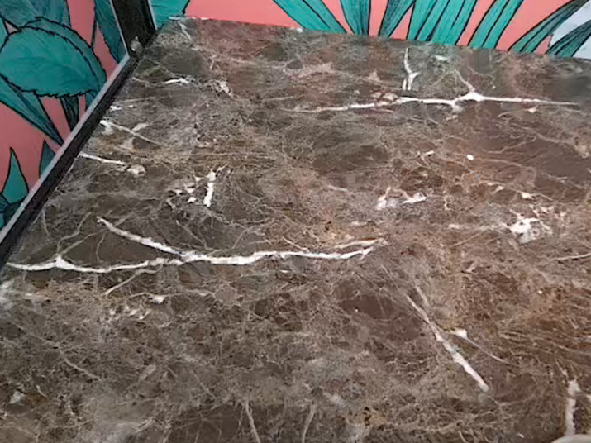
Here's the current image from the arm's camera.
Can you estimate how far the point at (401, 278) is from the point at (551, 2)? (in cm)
34.8
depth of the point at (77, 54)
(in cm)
61.5
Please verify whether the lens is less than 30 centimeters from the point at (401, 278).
no
